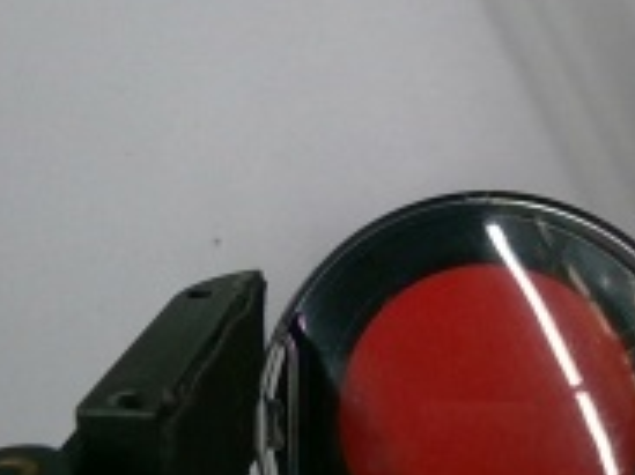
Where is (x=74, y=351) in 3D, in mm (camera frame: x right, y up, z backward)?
(-41, -20, -133)

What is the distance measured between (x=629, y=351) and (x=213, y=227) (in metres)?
0.078

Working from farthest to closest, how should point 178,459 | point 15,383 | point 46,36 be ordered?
point 46,36
point 15,383
point 178,459

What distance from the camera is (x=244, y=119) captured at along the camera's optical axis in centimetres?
14.2

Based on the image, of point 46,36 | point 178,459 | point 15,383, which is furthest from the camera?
point 46,36

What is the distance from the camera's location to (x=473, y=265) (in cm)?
8.6

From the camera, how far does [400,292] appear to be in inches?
3.46

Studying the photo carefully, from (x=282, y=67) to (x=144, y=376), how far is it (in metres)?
0.083

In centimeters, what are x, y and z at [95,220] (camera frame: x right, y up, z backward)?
(-3.9, 0.3, -14.0)

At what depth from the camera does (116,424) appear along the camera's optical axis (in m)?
0.068

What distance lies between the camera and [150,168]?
14.2cm

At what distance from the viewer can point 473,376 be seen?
0.272ft

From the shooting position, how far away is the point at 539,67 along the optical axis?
5.36 inches

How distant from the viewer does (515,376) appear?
0.082 meters

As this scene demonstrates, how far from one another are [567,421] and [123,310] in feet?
0.267

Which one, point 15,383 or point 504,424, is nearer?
point 504,424

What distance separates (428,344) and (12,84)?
105 mm

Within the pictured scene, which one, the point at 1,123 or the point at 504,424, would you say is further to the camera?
the point at 1,123

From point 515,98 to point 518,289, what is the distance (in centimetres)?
6.1

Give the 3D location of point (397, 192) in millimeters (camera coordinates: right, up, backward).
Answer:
(14, 8, -133)

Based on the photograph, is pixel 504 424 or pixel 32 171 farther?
pixel 32 171

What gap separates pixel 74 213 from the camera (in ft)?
0.463
